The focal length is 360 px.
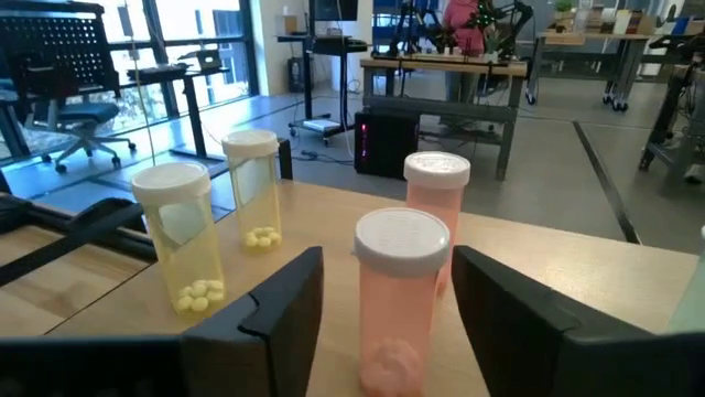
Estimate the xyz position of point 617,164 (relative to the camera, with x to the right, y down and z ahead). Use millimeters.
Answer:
(2266, -294, 3115)

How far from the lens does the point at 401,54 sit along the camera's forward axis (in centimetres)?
296.4

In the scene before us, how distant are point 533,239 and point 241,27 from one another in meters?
5.16

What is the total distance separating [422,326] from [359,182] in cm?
256.3

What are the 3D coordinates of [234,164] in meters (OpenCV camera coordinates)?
(-0.062, -0.016, 0.175)

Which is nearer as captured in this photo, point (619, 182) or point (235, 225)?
point (235, 225)

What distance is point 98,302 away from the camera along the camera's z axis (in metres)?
0.16

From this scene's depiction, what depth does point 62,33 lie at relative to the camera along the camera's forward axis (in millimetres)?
1723

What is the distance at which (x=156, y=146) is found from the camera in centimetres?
324.2

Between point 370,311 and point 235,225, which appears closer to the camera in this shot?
point 370,311

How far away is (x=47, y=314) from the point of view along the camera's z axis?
346 millimetres

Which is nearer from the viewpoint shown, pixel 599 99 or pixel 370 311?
pixel 370 311

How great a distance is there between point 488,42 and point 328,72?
8.255ft

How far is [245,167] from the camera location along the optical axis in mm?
175

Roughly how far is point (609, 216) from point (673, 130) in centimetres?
118.7

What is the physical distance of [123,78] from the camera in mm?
2112

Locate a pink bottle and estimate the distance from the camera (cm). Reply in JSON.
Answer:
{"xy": [401, 298], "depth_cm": 9.7}

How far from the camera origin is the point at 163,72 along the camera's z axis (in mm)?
2343
